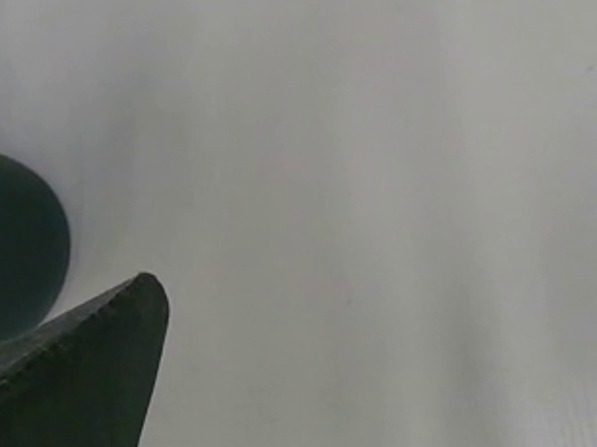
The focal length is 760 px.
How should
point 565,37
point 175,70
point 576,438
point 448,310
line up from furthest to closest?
1. point 175,70
2. point 565,37
3. point 448,310
4. point 576,438

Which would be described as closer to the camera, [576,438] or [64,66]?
[576,438]

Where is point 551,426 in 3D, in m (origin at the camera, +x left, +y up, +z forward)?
(-0.091, -0.074, 0.266)

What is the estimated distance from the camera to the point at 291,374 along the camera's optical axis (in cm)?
29.1

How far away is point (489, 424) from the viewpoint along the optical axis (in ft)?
0.89

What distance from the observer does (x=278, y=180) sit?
316mm

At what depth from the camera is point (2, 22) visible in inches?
14.42

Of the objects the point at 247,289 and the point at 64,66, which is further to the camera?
the point at 64,66

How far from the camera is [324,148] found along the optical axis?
316mm

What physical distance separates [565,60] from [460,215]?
0.08 m

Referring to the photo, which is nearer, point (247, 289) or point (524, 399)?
point (524, 399)

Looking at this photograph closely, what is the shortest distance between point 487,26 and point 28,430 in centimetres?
27.1

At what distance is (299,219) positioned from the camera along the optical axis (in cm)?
30.9

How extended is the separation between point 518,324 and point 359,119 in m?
0.11

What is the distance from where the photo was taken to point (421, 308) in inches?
11.37

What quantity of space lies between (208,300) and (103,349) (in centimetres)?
18.3

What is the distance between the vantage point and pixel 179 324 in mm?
306

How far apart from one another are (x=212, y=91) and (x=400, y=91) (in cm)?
8.1

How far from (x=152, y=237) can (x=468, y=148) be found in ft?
0.44

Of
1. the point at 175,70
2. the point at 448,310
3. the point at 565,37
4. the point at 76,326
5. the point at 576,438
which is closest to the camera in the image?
the point at 76,326

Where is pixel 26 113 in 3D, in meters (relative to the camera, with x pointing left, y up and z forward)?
(0.117, 0.049, 0.349)

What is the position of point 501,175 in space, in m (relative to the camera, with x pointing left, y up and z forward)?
(-0.081, 0.019, 0.298)

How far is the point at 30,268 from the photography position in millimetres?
303
